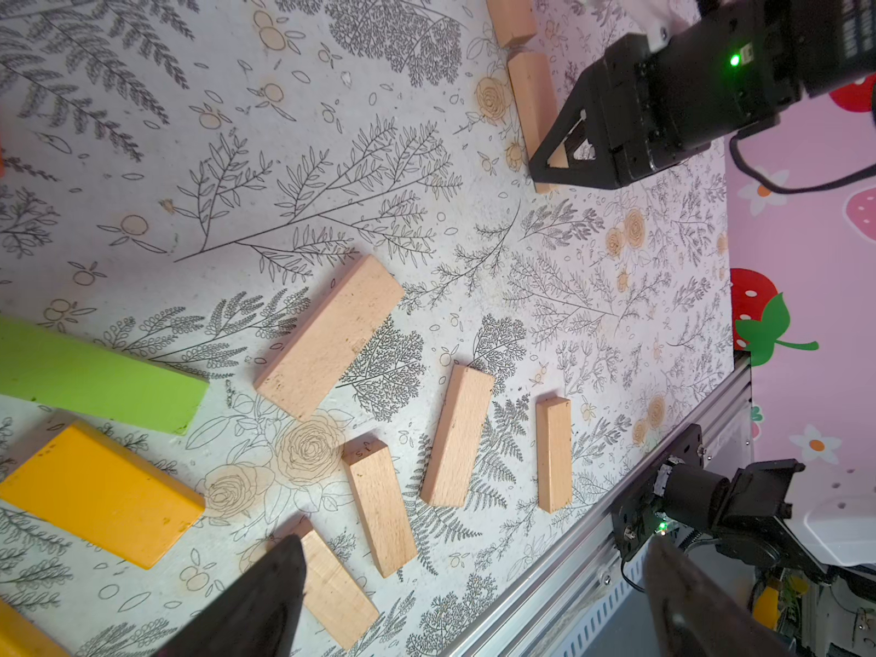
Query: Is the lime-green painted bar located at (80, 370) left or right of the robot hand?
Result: Left
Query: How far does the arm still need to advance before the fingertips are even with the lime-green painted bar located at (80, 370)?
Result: 6.1 cm
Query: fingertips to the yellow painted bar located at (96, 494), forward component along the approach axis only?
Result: 4.3 cm
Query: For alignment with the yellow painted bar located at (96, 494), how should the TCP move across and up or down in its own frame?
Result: Left by 15.2 cm / down by 2.9 cm
